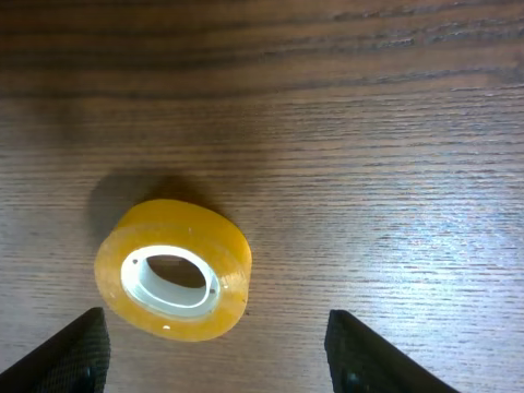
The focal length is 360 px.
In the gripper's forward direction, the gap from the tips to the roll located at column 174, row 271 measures fifty-one millimetres.
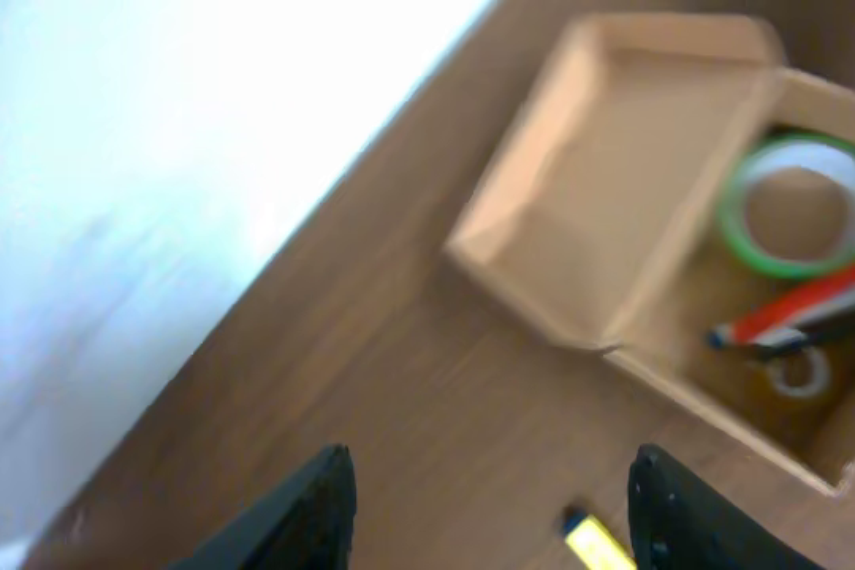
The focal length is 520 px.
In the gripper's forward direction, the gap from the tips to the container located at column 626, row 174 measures two hundred sixty-six millimetres.
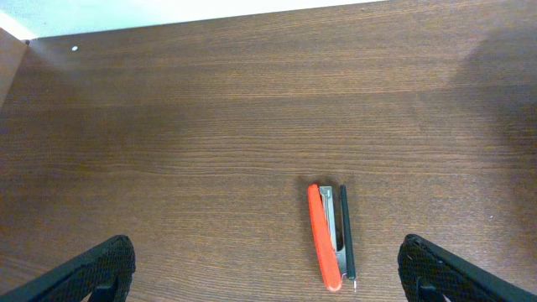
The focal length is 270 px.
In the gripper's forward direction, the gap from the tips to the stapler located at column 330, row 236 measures one hundred thirty-five millimetres.
